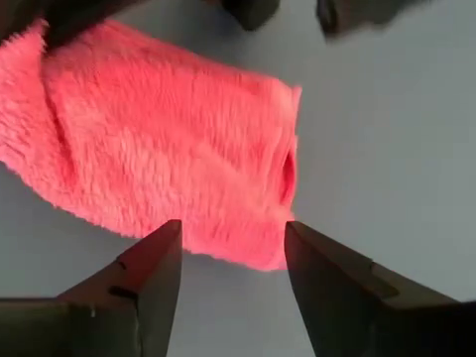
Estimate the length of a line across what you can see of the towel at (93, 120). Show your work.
Physical size ≈ 8.2 cm
Opposite edges: (62, 208), (127, 27)
Size in pixels = √((127 - 62)² + (208 - 27)²) = 192 px
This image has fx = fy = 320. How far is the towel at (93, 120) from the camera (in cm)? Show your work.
Distance from the camera = focal length × physical size / size in pixels = 320 × 8.2 / 192 = 13.7 cm
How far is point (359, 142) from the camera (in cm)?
18.9
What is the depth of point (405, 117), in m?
0.199
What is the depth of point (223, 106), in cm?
13.8
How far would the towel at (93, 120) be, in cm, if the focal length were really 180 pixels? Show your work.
Distance from the camera = focal length × physical size / size in pixels = 180 × 8.2 / 192 = 7.7 cm
